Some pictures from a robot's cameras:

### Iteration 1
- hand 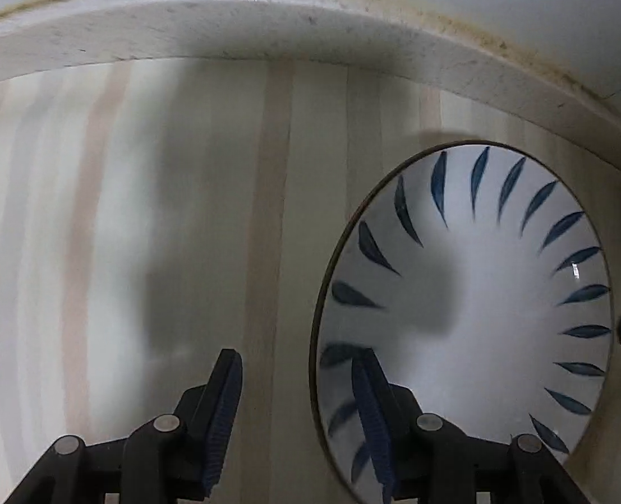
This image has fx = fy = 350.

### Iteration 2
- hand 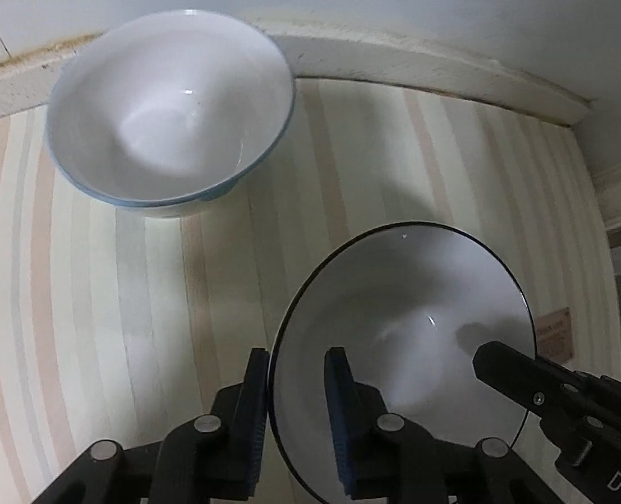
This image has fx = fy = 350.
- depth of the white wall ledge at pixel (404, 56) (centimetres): 25
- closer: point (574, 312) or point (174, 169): point (174, 169)
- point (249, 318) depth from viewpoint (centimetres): 20
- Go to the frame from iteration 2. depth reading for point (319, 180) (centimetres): 23
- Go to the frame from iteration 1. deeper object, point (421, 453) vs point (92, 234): point (92, 234)
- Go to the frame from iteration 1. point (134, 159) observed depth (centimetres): 15
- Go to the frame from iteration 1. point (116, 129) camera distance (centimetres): 15
